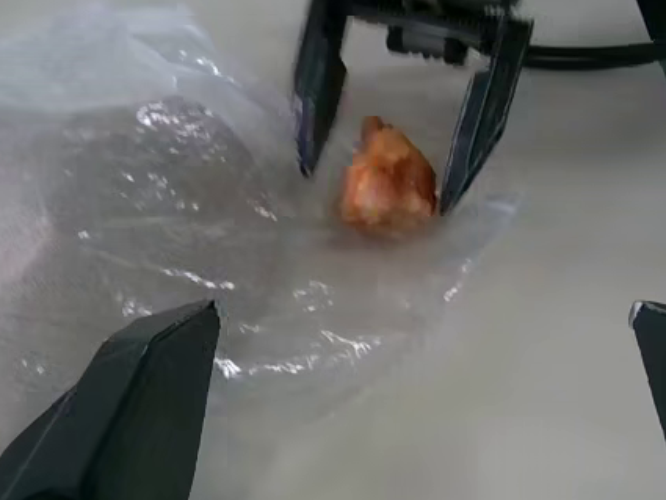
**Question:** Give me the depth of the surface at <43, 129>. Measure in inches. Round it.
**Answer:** 9 inches

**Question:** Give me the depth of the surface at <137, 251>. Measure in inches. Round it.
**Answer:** 8 inches

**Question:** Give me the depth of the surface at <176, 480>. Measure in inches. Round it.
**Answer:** 3 inches

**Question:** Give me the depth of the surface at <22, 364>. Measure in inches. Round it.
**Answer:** 7 inches

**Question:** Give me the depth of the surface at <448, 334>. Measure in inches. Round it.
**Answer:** 8 inches

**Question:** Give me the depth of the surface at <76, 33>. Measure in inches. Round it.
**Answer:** 11 inches

